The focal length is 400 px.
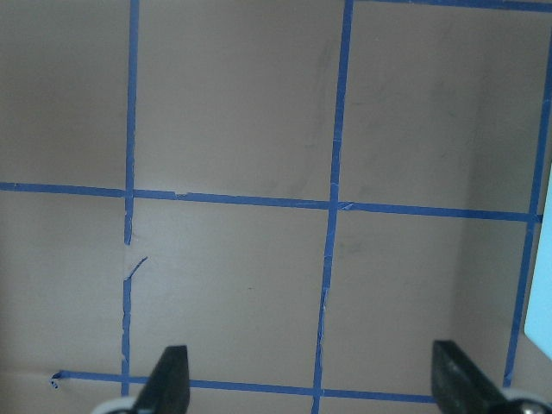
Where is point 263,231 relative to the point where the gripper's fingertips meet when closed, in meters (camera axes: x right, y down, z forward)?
(-0.033, -0.027, 0.328)

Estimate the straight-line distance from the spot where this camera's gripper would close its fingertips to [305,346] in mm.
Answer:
366

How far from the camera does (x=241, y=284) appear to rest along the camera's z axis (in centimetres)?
49.6

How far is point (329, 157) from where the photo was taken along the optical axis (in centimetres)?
47.5

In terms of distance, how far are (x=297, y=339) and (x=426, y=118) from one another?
1.023 feet

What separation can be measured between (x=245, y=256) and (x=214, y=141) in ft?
0.47

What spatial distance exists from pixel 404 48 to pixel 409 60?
15 millimetres

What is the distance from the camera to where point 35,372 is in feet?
1.70

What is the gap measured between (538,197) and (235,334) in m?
0.41

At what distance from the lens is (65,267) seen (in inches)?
19.61

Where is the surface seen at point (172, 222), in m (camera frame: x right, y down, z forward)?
(-0.134, 0.022, 0.488)

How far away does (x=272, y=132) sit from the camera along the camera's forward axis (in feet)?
1.55

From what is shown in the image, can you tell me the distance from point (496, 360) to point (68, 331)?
54.6 cm

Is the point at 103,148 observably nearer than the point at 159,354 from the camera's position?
Yes

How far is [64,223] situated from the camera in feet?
1.61

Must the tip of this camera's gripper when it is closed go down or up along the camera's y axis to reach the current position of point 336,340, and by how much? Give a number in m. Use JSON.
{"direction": "down", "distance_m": 0.112}

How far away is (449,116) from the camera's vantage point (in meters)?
0.47

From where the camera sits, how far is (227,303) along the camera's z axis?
0.50 metres

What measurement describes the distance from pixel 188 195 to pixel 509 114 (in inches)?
15.39

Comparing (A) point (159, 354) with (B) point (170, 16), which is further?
(A) point (159, 354)

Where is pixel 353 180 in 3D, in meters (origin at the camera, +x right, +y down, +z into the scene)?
(0.086, -0.028, 0.477)

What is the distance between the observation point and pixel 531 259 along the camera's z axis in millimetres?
484

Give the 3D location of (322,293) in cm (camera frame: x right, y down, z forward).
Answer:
(5.1, 11.1, 49.6)

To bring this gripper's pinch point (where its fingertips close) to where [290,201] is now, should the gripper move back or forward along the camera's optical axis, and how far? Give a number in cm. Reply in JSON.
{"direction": "forward", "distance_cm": 32.3}

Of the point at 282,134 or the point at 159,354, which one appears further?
the point at 159,354
